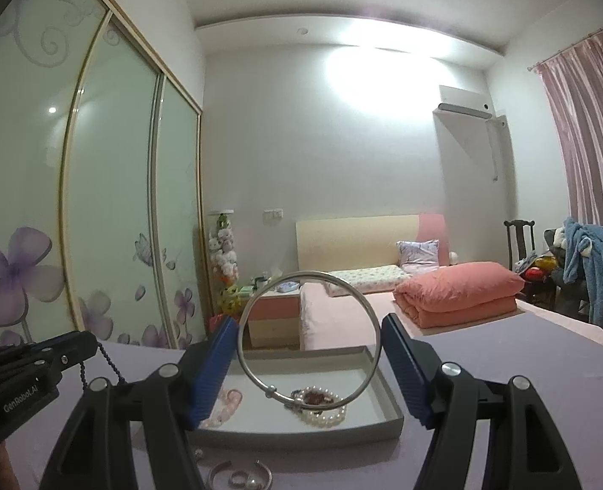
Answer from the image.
Tell me how far into the scene the spot at pixel (185, 376) sits, measured from the camera. Answer in inches. Answer in JSON. Answer: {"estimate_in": 2.8}
What's nearer the camera in this picture, the spot at pixel (242, 239) or the spot at pixel (130, 306)? Answer in JSON. Answer: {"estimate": "spot at pixel (130, 306)"}
The spot at pixel (353, 343) and the spot at pixel (271, 296): which is further from the camera? Answer in JSON. Answer: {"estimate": "spot at pixel (271, 296)"}
Does the camera see the spot at pixel (287, 176) at a greater distance than the spot at pixel (210, 467)? Answer in JSON. Answer: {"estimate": true}
I want to know how far the spot at pixel (353, 343) is from the spot at pixel (185, 376). Answer in inches. Answer in JSON. Answer: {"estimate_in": 45.4}
Find the real distance, not the image one, between the spot at pixel (271, 296) and the spot at pixel (242, 239). Answer in inches. Answer in JSON. Answer: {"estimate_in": 25.2}
In the actual world, the spot at pixel (287, 176) is how far from the spot at pixel (210, 467), in inches? Answer in JSON. Answer: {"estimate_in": 90.9}
